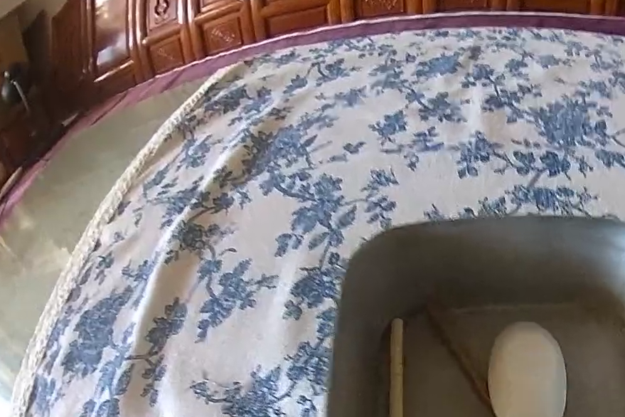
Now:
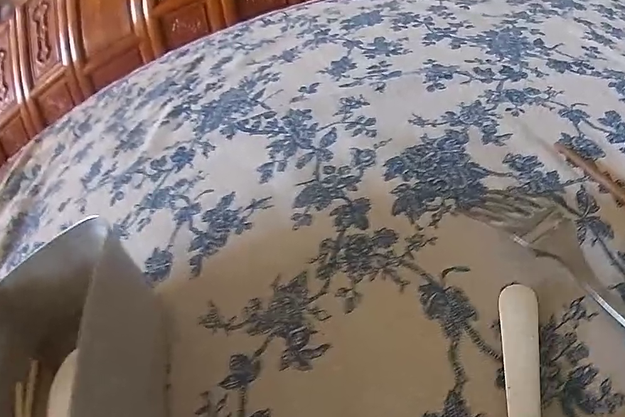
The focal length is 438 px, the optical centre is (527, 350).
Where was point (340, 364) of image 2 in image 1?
out of view
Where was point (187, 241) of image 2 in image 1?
hidden
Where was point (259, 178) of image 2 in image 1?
out of view
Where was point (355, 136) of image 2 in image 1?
out of view
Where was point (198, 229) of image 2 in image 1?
hidden
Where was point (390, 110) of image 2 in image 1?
out of view
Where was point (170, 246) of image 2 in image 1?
hidden
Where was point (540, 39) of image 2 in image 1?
out of view
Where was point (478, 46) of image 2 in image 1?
out of view
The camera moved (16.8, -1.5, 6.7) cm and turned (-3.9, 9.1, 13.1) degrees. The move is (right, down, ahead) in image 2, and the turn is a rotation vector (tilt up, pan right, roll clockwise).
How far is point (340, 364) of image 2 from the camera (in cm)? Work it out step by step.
Same point in image 1: out of view, so can't triangulate
Depth by eye ≈ 14.3 cm
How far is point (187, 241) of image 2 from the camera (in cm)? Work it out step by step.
Same point in image 1: hidden, so can't triangulate
Depth by eye ≈ 16.5 cm
